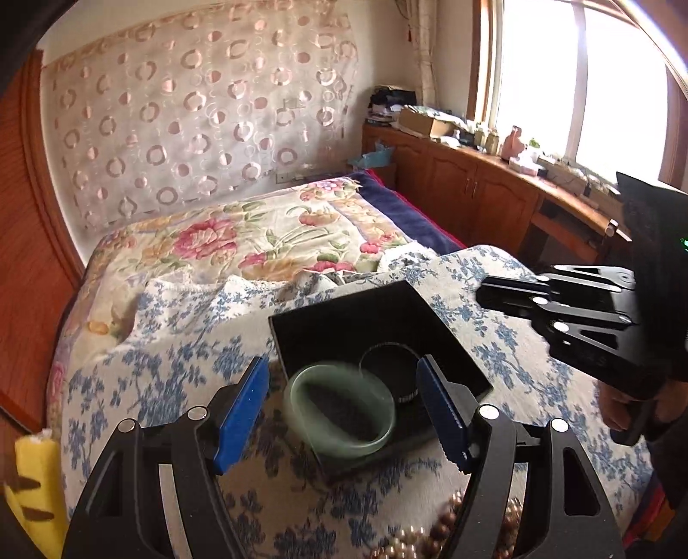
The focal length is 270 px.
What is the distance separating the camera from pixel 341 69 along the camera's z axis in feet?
4.772

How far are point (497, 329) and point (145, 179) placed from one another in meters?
2.054

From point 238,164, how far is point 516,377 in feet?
6.528

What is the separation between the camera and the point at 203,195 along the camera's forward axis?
1.645 meters

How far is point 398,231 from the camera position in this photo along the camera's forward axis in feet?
3.209

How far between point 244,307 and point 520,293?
0.604m

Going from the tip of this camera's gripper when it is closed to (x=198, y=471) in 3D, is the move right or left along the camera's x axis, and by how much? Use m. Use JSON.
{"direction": "left", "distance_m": 0.037}

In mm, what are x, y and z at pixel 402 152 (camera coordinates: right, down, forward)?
(414, -982, 1641)

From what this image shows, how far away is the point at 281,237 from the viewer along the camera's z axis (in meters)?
0.932

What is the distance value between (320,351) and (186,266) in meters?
0.784

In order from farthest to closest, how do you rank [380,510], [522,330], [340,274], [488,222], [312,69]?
[312,69], [488,222], [340,274], [522,330], [380,510]

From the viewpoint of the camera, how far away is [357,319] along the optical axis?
233 mm

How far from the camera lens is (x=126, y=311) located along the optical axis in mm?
600

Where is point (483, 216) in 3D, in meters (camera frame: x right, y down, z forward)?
(0.776, -0.425, 1.285)

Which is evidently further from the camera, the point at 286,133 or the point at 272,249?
the point at 286,133

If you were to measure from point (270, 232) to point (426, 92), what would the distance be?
5.461 ft

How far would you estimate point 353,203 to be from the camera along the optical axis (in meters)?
1.151

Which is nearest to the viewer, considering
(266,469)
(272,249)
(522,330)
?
(266,469)

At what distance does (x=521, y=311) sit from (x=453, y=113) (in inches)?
81.37

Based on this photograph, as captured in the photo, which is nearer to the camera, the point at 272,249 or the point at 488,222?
the point at 272,249

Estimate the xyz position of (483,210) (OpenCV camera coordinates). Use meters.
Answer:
(0.770, -0.458, 1.268)

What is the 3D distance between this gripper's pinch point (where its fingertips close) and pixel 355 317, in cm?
10.2

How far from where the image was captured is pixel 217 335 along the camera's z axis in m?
0.253

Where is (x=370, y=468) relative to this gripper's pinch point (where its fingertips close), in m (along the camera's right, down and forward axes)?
(0.020, 0.098, 0.037)

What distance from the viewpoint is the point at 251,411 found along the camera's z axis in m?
0.087

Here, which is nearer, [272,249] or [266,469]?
[266,469]

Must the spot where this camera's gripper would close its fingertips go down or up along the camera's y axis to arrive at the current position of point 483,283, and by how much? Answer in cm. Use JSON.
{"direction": "up", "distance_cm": 4.1}
